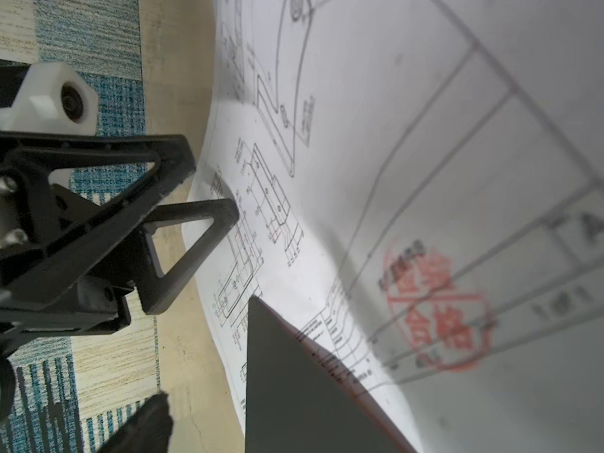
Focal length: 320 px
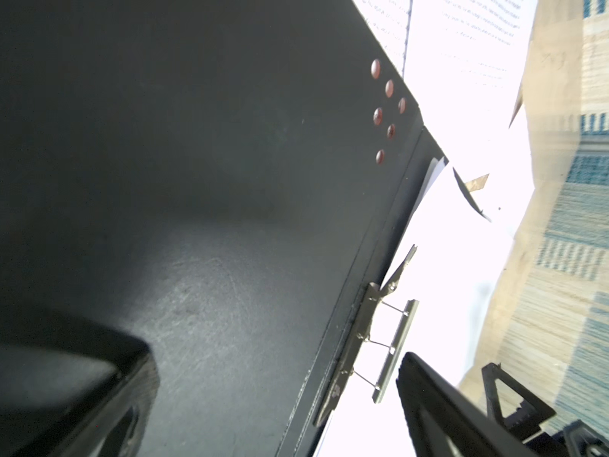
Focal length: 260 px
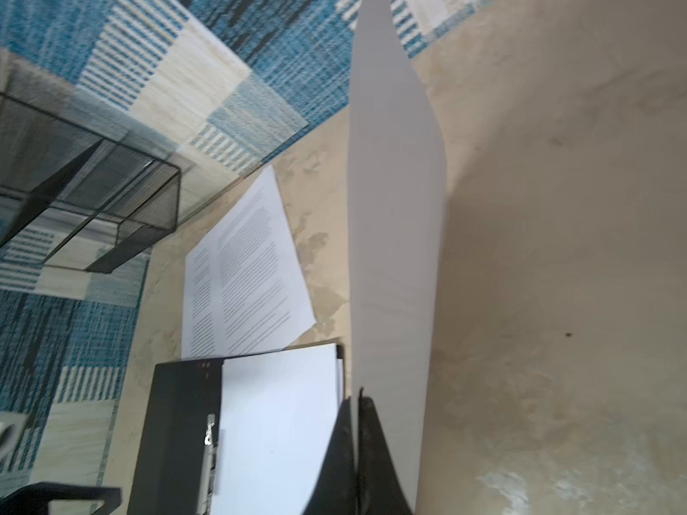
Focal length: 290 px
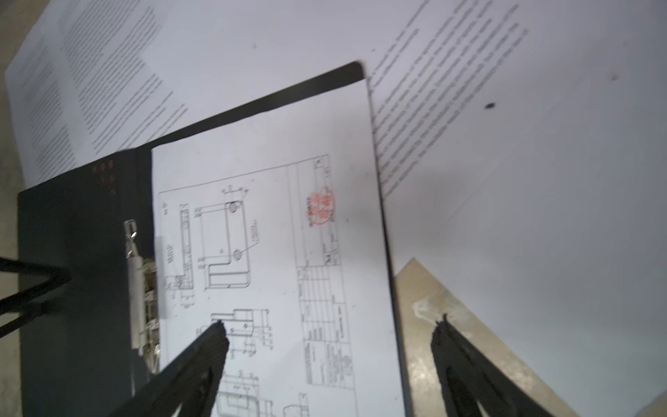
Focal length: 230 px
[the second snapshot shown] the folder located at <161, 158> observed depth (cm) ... 7.0
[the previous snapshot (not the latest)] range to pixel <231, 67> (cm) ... 41.3
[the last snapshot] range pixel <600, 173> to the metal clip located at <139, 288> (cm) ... 34.9
